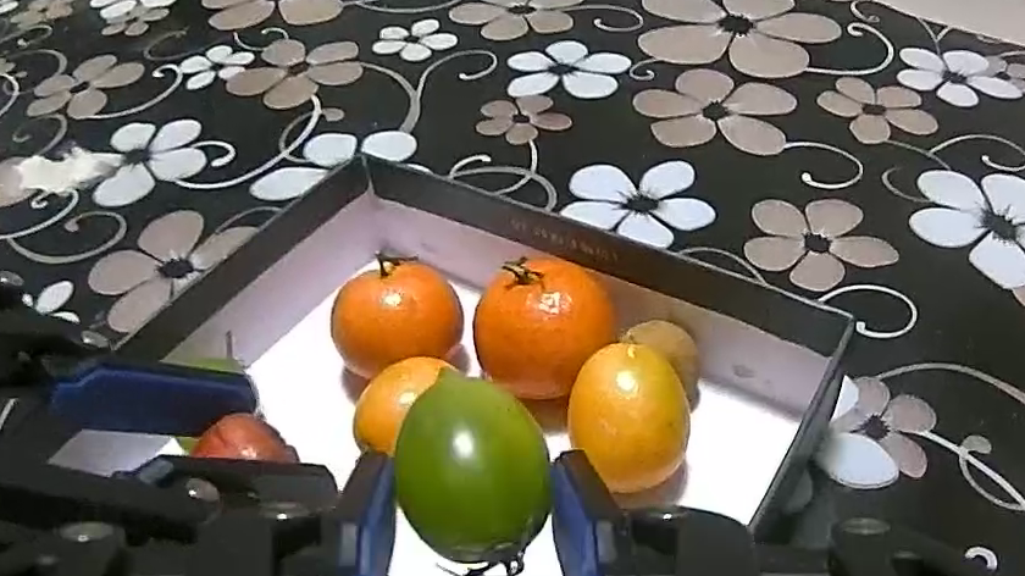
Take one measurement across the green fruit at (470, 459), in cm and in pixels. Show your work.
True size ≈ 3.1 cm
Opposite edges: (468, 378), (474, 564)
Size in pixels = sqrt((474 - 468)^2 + (564 - 378)^2) = 186 px
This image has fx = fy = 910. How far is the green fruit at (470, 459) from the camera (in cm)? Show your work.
Distance from the camera = focal length * true size / size in pixels = 910 * 3.1 / 186 = 15.2 cm
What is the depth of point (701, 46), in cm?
43.1
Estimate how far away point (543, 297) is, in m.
0.251
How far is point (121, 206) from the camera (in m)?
0.380
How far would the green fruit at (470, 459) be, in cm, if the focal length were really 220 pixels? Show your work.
Distance from the camera = focal length * true size / size in pixels = 220 * 3.1 / 186 = 3.7 cm
